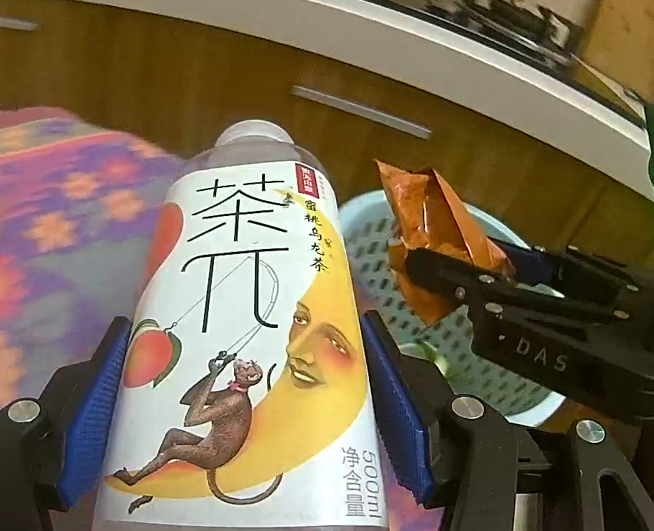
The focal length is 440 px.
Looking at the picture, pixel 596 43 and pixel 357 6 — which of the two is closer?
pixel 357 6

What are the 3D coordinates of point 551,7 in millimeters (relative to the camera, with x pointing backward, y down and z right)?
(-762, -534, 527)

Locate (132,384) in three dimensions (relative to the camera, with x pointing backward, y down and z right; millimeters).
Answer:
(-88, 27, -41)

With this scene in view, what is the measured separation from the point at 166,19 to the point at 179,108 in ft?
0.354

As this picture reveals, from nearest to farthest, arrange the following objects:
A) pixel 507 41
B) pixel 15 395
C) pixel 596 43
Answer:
pixel 15 395 < pixel 507 41 < pixel 596 43

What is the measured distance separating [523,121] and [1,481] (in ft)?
1.485

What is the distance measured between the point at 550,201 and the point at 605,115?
12.0 cm

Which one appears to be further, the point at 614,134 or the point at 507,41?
the point at 507,41

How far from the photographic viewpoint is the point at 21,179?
23.8 cm

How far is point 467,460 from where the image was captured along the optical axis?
0.072 meters

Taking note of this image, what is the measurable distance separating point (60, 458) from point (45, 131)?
0.988ft

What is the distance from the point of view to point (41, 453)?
0.209 feet

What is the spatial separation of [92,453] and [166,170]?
0.243m

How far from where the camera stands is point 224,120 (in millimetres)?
460

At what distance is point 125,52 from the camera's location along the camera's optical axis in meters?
0.412

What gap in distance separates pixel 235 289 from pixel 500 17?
0.664 metres

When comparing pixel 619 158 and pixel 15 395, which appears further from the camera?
pixel 619 158

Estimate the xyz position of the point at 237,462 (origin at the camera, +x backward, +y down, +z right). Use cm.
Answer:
(-7.5, 3.7, -1.5)

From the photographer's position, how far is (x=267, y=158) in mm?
130

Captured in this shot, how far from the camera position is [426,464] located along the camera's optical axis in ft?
0.247

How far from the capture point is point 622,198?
436mm

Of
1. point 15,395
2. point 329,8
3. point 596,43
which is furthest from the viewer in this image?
point 596,43

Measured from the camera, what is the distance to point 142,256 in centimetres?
23.0
